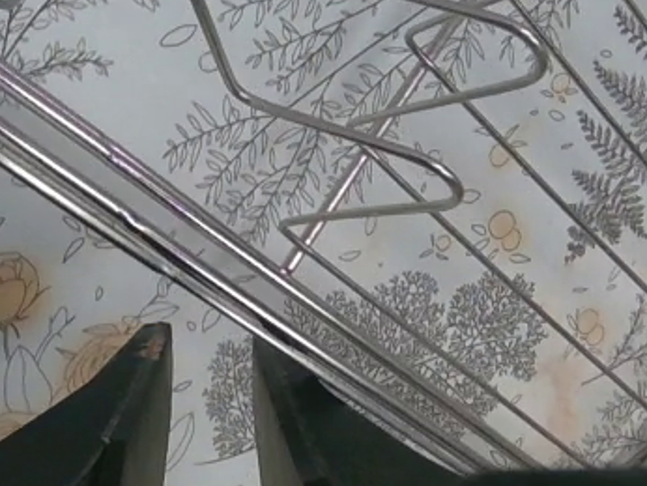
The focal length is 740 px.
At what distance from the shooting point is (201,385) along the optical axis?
0.719ft

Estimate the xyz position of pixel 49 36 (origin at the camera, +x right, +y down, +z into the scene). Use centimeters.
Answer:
(-7.0, -5.3, 18.1)

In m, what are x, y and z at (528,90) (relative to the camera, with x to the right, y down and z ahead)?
(0.068, -0.051, 0.259)

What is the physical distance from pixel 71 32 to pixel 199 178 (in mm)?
52

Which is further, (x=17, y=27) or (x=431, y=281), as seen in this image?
(x=431, y=281)

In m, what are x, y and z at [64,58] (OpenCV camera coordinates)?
(-0.067, -0.048, 0.184)

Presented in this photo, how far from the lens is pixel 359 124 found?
22.7 cm

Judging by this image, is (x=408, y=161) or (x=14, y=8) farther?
(x=408, y=161)

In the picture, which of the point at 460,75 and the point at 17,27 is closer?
the point at 17,27

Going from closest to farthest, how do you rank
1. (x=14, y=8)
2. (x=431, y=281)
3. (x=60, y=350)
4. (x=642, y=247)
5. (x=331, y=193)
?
1. (x=14, y=8)
2. (x=60, y=350)
3. (x=331, y=193)
4. (x=431, y=281)
5. (x=642, y=247)

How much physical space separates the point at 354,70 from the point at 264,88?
0.030 m

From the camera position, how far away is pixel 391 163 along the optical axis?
0.781 feet

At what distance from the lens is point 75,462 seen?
0.250ft

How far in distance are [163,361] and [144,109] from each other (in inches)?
3.82

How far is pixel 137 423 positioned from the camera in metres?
0.091

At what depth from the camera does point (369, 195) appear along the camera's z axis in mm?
236

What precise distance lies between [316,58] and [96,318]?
0.099 meters

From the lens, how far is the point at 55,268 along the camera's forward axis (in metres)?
0.192

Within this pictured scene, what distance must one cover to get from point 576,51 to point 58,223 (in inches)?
7.26

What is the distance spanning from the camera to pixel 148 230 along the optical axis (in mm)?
202

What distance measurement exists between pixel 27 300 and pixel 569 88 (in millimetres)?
194

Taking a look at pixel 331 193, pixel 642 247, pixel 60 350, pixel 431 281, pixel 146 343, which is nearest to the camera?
pixel 146 343

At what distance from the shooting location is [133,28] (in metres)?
0.191
